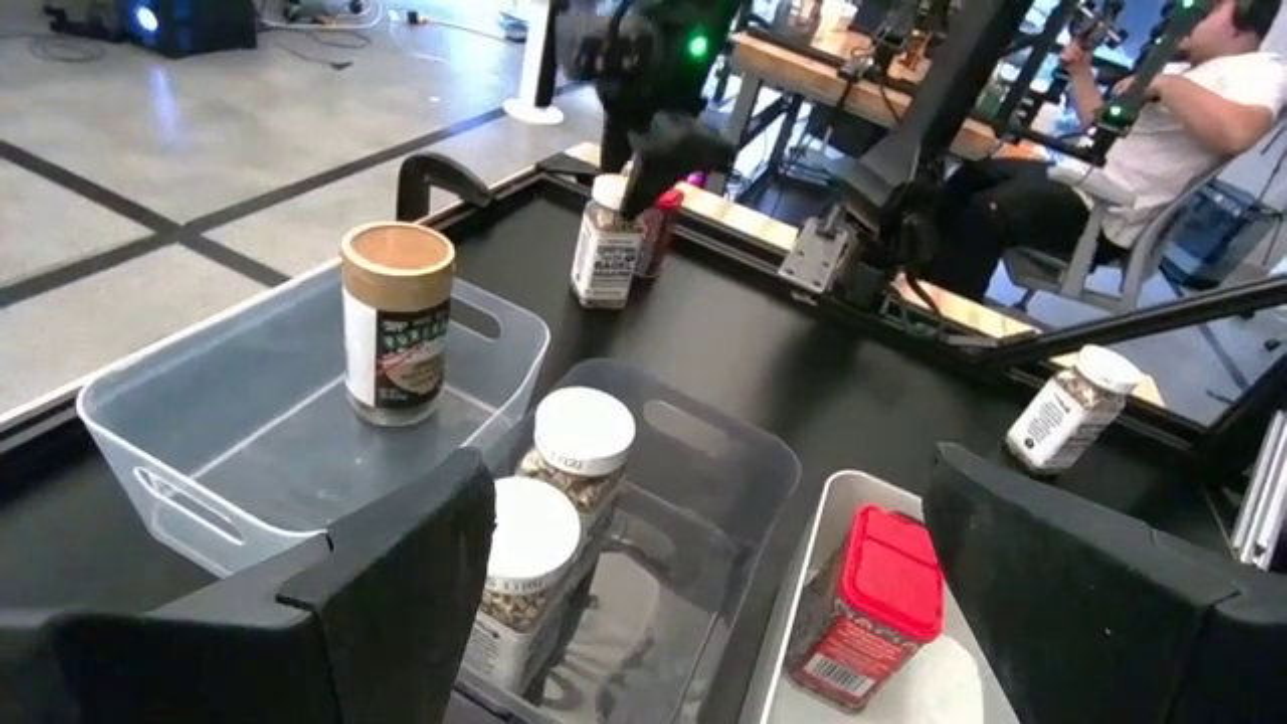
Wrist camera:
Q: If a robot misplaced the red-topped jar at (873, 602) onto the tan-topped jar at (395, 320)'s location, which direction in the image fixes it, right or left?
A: right
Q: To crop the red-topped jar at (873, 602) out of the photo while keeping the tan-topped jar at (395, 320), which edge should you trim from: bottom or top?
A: bottom
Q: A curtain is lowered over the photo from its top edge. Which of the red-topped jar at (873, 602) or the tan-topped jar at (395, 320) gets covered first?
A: the tan-topped jar
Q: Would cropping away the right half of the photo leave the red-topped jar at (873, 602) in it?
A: no
